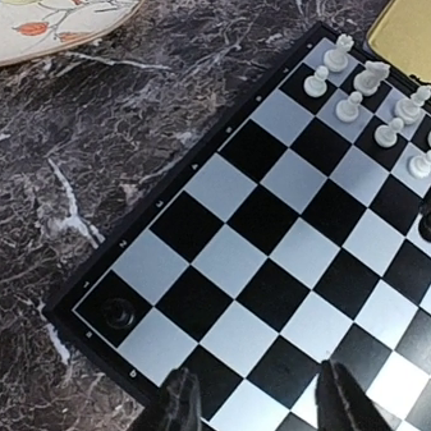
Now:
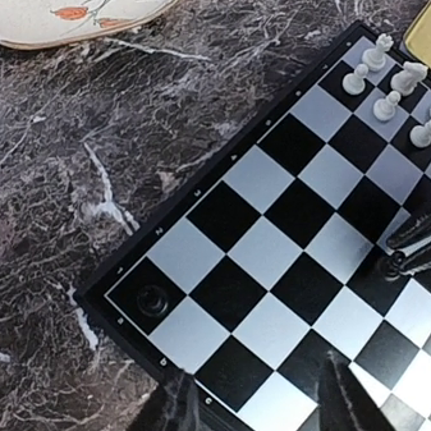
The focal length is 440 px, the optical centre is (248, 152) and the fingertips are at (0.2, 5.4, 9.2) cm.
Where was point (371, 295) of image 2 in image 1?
[340, 298]
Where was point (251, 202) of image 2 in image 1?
[213, 211]
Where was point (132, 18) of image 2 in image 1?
[92, 31]
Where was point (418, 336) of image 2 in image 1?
[390, 338]
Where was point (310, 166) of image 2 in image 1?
[272, 172]
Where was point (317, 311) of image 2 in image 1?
[285, 317]
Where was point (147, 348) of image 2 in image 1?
[117, 361]
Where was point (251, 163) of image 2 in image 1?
[212, 171]
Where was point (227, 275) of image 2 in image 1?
[192, 285]
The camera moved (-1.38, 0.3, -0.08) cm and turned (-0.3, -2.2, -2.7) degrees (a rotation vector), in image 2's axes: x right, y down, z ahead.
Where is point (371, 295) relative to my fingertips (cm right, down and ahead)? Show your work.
Match in image 1: (340, 298)
Lens distortion: too large to triangulate
Depth ≈ 24.1 cm
Right of the camera ≈ 7.2 cm
Down from the camera ≈ 8.3 cm
Offset = (right, down, depth) - fingertips = (7.2, 8.3, 24.1) - (0.2, 5.4, 9.2) = (7.0, 2.9, 14.9) cm
Is that point where the fingertips would close? no
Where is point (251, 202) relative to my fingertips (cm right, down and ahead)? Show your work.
Match in image 1: (213, 211)
Lens distortion: small
Without the rotation = (213, 211) rotated by (0.3, 2.2, 2.7) degrees = (227, 207)
Disparity in x = 227 - 251 = -24 px
Pixels from centre = 227 - 248 = -21 px
Depth = (focal length × move right - pixels from centre × move ahead) / disparity = (440 × (-1.38) - (-21) × (-0.08)) / (-24) = (-607.2 - 1.68) / (-24) = -608.88 / (-24) = 25.4 cm
Right of the camera = (x - centre x) × depth / focal length = (251 - 248) × 25.4 / 440 = 0.2 cm
Down from the camera = (y - centre y) × depth / focal length = (202 - 152) × 25.4 / 440 = 2.9 cm
Offset = (right, down, depth) - fingertips = (0.2, 2.9, 25.4) - (0.2, 5.4, 9.2) = (0.0, -2.5, 16.2) cm
Is that point where the fingertips would close? no
